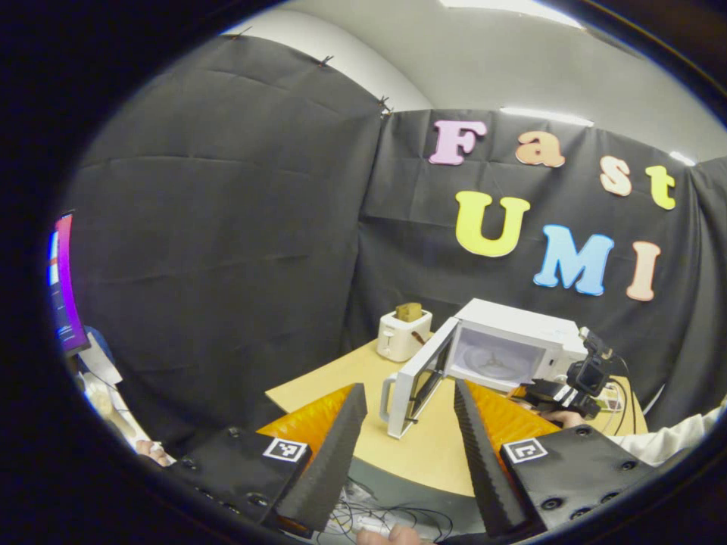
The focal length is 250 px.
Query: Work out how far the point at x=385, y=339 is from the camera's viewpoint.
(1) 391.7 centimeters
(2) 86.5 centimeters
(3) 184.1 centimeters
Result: (2)
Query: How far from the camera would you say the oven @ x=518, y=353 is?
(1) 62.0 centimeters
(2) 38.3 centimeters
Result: (1)
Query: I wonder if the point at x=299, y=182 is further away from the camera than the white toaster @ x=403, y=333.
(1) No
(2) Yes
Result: (2)
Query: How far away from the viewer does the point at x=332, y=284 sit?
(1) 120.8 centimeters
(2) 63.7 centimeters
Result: (1)
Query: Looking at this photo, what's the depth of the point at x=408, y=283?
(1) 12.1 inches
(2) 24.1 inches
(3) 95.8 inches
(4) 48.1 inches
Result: (4)
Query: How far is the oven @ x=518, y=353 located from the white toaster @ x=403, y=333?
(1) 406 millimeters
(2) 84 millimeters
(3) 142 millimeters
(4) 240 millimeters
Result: (1)
